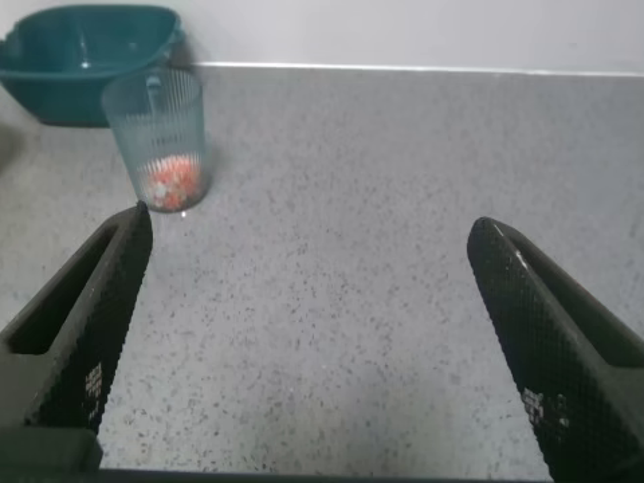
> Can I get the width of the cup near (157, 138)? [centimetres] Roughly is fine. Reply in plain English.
Maybe 7 cm.
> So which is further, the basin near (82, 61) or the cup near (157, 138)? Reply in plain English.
It's the basin.
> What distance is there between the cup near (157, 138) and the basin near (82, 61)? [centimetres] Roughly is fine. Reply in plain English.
~35 cm
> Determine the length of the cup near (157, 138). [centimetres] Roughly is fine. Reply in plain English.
Estimated 13 cm.
